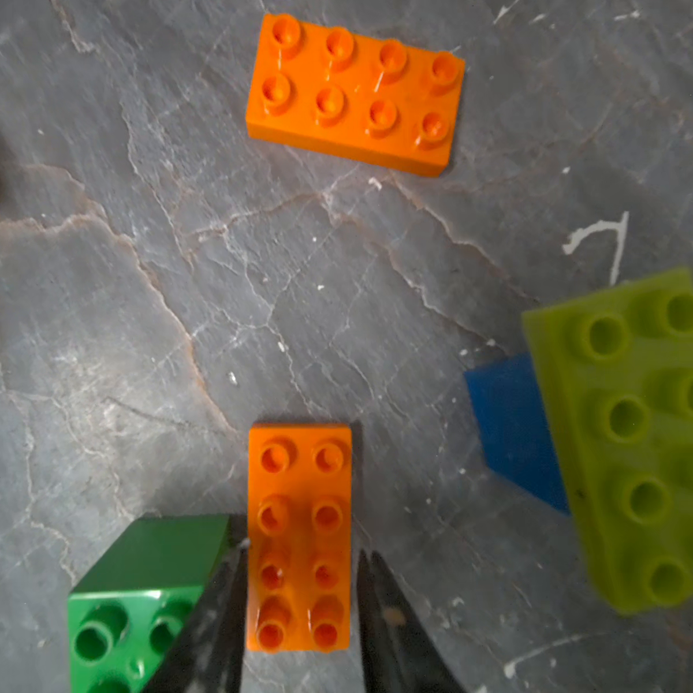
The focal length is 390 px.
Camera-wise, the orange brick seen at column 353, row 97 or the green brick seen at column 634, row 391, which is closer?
green brick
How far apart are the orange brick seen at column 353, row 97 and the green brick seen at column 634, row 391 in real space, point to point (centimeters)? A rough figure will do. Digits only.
10
